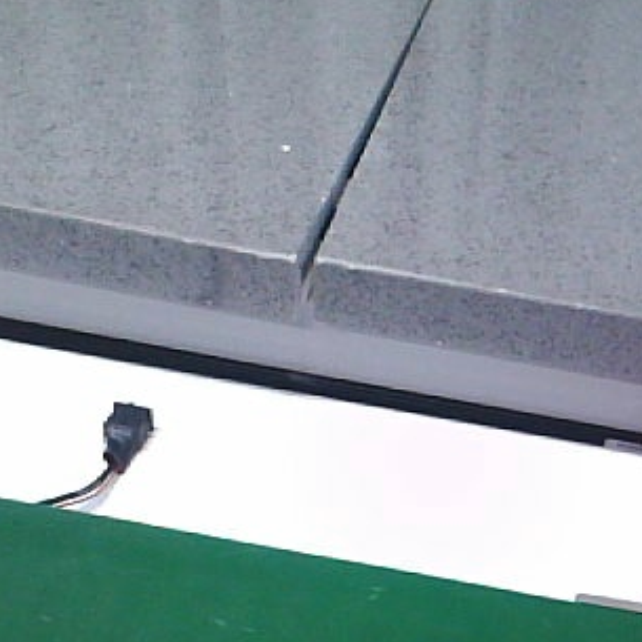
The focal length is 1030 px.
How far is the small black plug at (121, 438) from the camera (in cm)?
56.5
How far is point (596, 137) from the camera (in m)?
0.653
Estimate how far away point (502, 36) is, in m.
0.760
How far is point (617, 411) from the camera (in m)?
0.572
